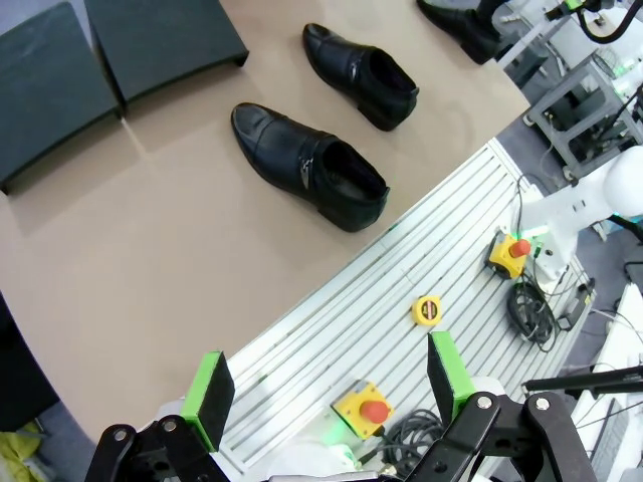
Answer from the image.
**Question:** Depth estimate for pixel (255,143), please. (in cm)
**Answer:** 51.4 centimeters.

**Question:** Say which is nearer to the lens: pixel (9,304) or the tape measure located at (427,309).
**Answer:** Pixel (9,304).

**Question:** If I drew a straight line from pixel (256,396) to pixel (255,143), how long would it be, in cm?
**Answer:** 41.2 centimeters.

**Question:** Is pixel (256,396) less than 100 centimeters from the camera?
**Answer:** Yes.

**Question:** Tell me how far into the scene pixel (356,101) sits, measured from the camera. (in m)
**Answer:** 0.638 meters.

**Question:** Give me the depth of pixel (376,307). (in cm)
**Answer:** 69.3 centimeters.

